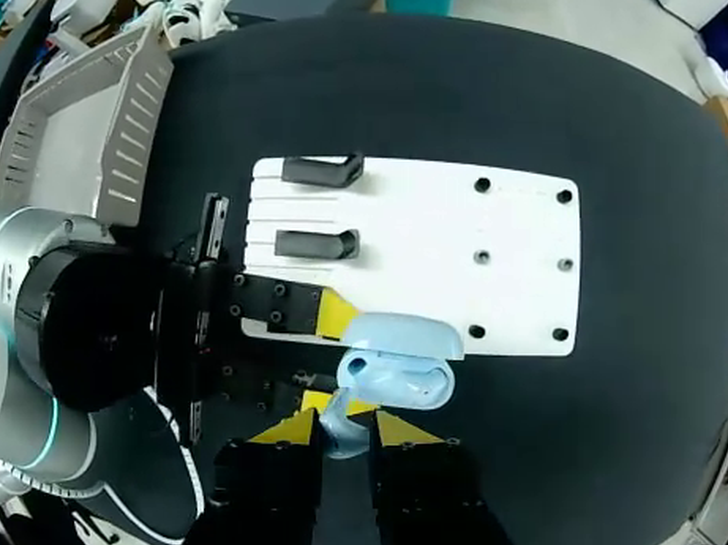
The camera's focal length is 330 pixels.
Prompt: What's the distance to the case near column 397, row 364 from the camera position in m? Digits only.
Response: 0.129

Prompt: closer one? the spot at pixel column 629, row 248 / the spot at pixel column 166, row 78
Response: spot at pixel column 629, row 248

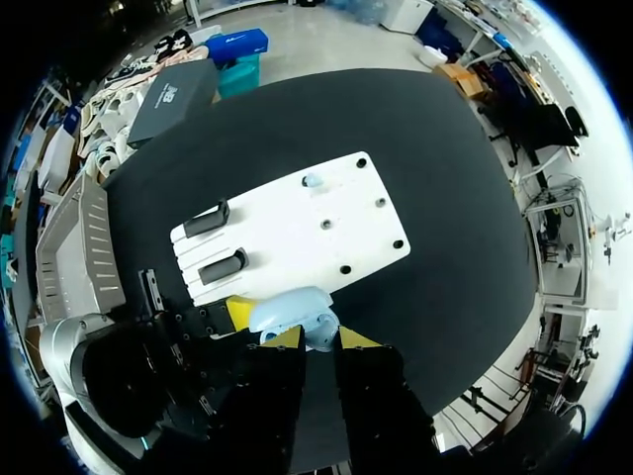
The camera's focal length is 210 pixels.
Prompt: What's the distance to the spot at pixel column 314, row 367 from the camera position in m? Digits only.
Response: 0.255

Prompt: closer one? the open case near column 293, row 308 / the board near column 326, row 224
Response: open case

